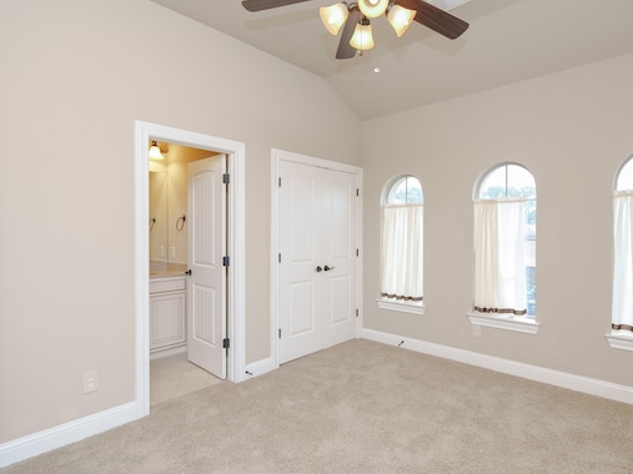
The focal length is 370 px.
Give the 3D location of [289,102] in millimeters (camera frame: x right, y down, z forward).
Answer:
(-282, -1427, 3893)

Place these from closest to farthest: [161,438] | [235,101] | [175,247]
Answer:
[161,438] → [235,101] → [175,247]

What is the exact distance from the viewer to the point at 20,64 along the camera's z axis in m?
2.36

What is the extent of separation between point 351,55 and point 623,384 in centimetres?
337

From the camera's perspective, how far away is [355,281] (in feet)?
15.6

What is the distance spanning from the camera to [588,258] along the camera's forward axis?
3.08 m

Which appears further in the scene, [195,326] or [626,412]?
[195,326]

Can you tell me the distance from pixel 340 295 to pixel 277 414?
6.27 ft

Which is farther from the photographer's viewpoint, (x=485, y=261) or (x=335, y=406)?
(x=485, y=261)

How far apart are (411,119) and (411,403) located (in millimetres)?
3079

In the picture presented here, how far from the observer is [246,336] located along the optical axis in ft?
11.7

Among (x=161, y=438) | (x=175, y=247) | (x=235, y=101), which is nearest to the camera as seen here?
(x=161, y=438)

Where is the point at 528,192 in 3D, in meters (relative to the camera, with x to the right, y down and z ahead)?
(2.10, -0.44, 3.50)

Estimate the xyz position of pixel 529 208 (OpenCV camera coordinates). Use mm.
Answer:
(2103, -277, 3483)

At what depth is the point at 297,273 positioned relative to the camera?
405 centimetres

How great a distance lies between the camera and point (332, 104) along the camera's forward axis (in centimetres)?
439

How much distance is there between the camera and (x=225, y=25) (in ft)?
10.6

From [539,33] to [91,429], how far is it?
4.55 m

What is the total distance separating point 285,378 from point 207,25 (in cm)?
327

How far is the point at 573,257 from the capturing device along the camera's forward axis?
3155 millimetres

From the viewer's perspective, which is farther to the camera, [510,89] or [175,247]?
[175,247]

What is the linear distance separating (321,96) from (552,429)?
3.82 meters

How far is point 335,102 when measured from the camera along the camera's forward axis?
4425mm
